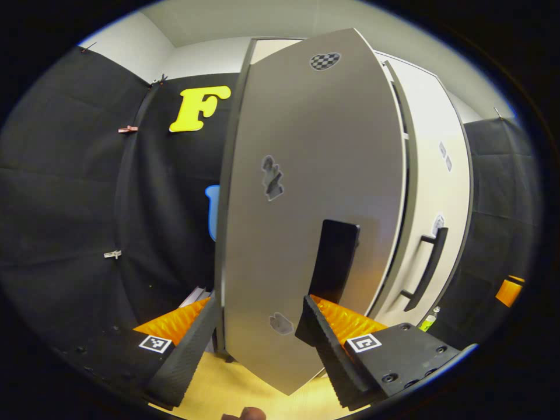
Q1. What depth would a depth sensor at the camera report for pixel column 194, row 210? Give it in mm. Format: JSON
A1. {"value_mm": 809}

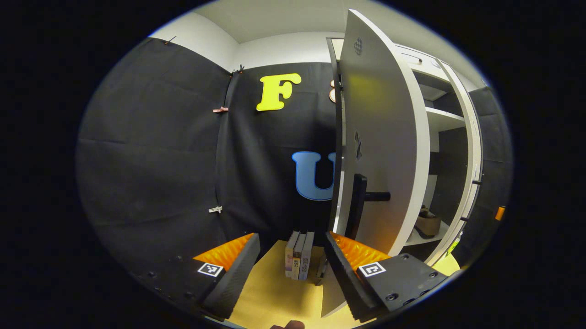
Q2. What depth would a depth sensor at the camera report for pixel column 300, row 242? Give it in mm. Format: JSON
A2. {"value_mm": 548}

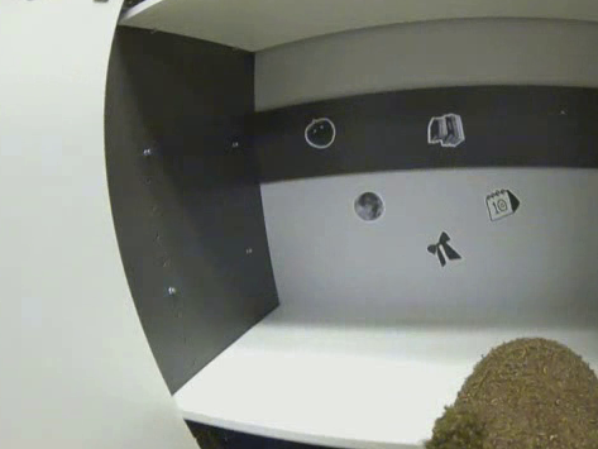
Q3. What depth would a depth sensor at the camera report for pixel column 140, row 210? Give it in mm. Format: JSON
A3. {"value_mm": 383}

